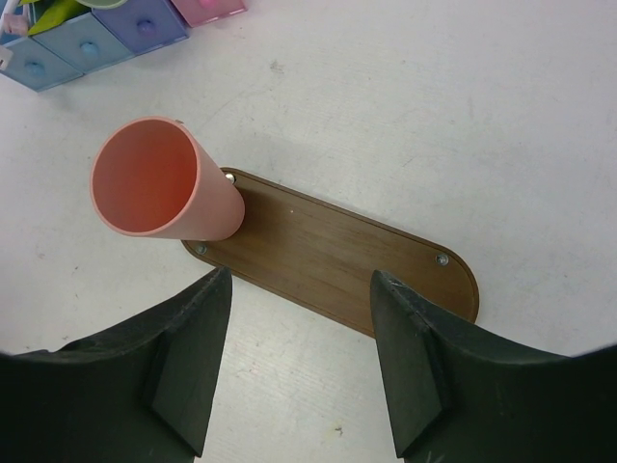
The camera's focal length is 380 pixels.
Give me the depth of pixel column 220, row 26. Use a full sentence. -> The depth of pixel column 220, row 26 is 17.9 inches.
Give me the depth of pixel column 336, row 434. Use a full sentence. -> The depth of pixel column 336, row 434 is 14.1 inches.
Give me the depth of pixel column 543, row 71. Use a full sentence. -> The depth of pixel column 543, row 71 is 14.8 inches.
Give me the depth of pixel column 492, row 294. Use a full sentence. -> The depth of pixel column 492, row 294 is 13.9 inches.
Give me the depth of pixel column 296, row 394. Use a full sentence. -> The depth of pixel column 296, row 394 is 14.6 inches.
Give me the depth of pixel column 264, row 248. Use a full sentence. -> The depth of pixel column 264, row 248 is 14.8 inches.
